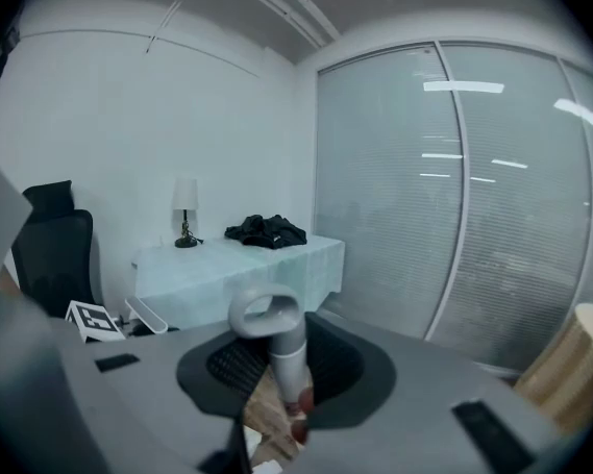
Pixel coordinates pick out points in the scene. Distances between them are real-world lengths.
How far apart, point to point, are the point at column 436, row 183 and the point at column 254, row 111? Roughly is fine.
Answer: 134 cm
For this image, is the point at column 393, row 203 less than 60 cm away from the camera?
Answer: No
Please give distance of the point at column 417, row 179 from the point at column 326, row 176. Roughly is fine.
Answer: 65 cm
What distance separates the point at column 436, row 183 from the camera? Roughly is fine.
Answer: 72 cm
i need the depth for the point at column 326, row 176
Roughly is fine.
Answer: 118 cm
